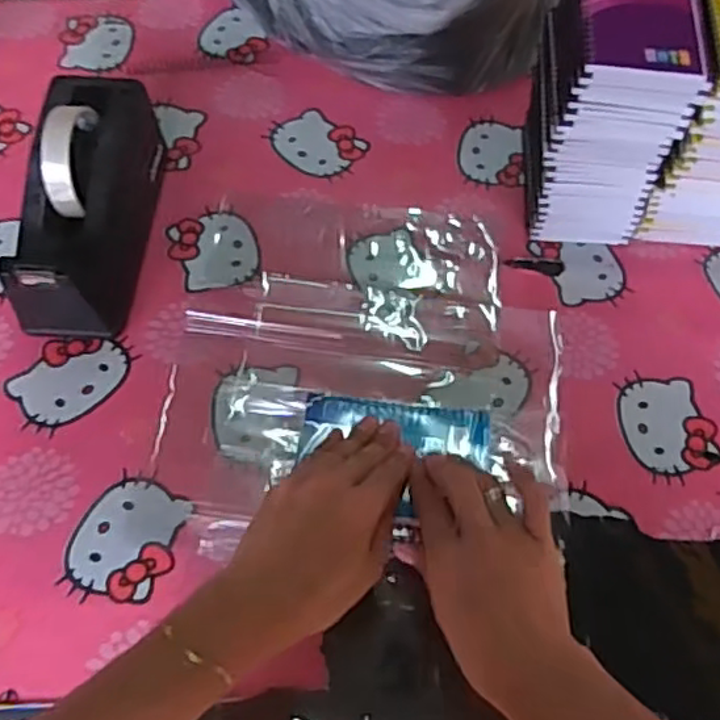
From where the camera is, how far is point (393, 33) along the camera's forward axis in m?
0.663

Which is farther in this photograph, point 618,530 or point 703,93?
point 618,530

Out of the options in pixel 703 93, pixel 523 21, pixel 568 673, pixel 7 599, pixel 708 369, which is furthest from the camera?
pixel 523 21

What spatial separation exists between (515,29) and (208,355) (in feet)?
1.465

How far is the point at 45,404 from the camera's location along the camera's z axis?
610 millimetres

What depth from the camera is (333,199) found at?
0.688m

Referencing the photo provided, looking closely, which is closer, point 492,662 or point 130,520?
point 492,662

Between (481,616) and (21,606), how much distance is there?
1.039 ft

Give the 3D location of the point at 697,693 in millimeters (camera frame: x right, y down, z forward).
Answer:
(228, 224, 512)

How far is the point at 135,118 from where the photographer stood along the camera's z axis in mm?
625

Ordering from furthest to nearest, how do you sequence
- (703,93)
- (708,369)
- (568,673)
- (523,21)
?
(523,21), (708,369), (703,93), (568,673)

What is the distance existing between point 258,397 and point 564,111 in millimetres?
316

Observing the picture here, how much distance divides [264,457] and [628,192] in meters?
0.361

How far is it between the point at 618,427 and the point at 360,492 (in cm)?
24.5

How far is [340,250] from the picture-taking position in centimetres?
66.3

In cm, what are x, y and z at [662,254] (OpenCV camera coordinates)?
(27.6, -9.6, 65.7)

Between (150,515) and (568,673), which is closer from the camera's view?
(568,673)

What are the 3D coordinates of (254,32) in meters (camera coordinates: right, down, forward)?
(-0.114, -0.353, 0.792)

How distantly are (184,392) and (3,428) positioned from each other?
0.134 meters

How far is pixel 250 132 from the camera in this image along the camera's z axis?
72.9 cm

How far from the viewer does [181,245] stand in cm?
66.9

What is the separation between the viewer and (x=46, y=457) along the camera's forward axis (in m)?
0.591

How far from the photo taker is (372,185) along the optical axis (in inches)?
27.40
